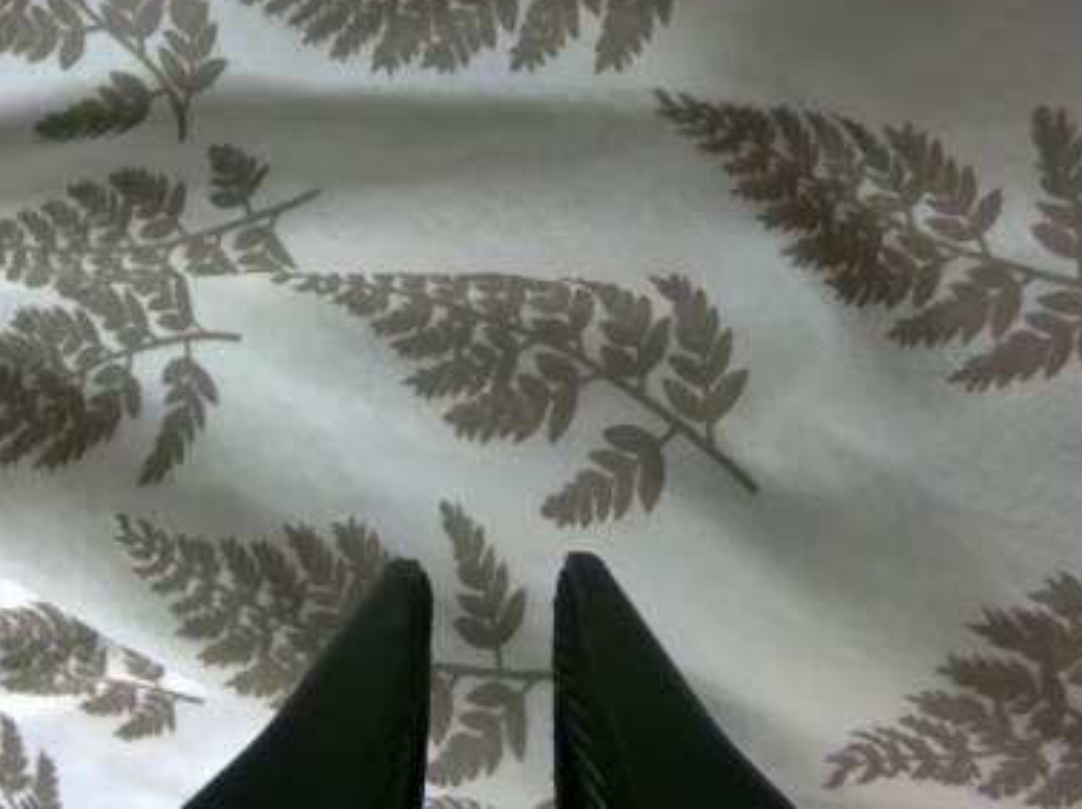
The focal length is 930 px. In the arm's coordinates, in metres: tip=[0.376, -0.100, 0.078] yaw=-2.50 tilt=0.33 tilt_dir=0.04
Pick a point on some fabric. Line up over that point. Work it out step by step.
Fabric: pixel (299, 176)
Where the gripper would land: (601, 399)
Gap right in the image ≈ -0.057 m
Gap up in the image ≈ 0.035 m
Image right, in the arm's axes = (cos(yaw), sin(yaw)) = (cos(-2.50), sin(-2.50)) = (-0.801, -0.598)
Image up, in the arm's axes = (-sin(yaw), cos(yaw)) = (0.598, -0.801)
Move = gap right · image right + gap up · image up = -0.057 · (-0.801, -0.598) + 0.035 · (0.598, -0.801) = (0.067, 0.006) m
New position = tip + move = (0.376, -0.100) + (0.067, 0.006) = (0.443, -0.094) m
Distance to move = √(0.067² + 0.006²) = 0.067 m
Lined up before moving (within 0.02 m)? 0.067 ≥ 0.02, so no
